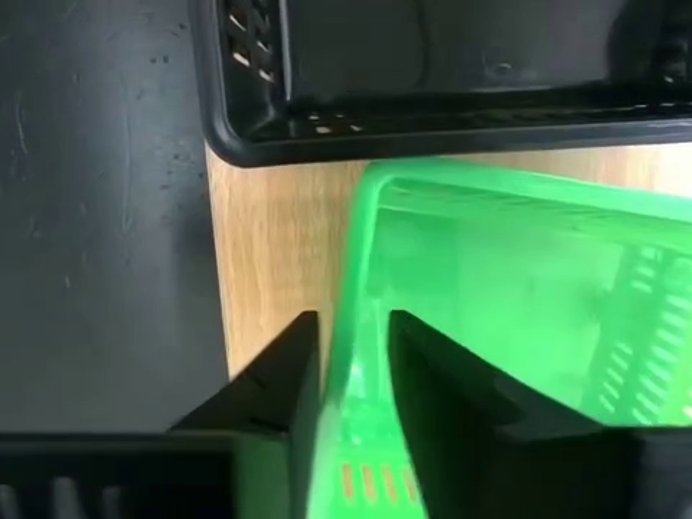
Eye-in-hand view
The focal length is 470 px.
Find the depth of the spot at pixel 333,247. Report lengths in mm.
152

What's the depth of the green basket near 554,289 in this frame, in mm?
163

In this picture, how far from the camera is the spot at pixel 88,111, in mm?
174

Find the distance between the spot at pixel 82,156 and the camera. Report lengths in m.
0.176

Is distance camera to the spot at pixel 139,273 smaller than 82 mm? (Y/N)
N

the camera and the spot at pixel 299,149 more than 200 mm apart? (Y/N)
N

